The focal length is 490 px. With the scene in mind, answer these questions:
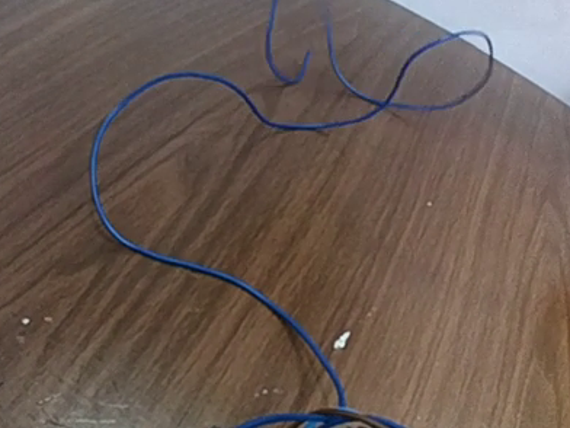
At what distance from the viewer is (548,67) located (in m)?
0.462

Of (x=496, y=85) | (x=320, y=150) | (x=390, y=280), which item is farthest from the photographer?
(x=496, y=85)

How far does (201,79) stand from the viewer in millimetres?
258

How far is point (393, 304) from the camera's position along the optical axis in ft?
0.643

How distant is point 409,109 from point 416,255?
0.403 ft

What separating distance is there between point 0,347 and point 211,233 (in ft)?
0.300

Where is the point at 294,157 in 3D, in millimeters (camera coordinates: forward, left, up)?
(237, -5, 27)

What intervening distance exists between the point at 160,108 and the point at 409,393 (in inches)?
6.75

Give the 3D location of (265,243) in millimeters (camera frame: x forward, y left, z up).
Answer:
(197, 8, -12)

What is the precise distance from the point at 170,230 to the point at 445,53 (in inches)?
12.17

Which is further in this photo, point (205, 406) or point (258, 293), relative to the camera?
point (258, 293)

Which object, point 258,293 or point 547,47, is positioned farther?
point 547,47

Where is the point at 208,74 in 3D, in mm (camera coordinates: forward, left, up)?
(263, 43, 77)

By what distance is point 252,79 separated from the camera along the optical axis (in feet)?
0.891

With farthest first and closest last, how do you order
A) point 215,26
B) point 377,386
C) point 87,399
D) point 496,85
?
point 496,85 > point 215,26 > point 377,386 > point 87,399

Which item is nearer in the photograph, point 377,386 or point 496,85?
point 377,386

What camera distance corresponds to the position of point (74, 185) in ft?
0.609

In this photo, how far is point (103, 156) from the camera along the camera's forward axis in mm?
201

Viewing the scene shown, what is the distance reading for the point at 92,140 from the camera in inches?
8.06

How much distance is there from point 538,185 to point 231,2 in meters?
0.251

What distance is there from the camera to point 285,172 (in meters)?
0.228

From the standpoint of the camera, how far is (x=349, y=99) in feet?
0.947

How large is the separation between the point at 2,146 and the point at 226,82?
12.6cm
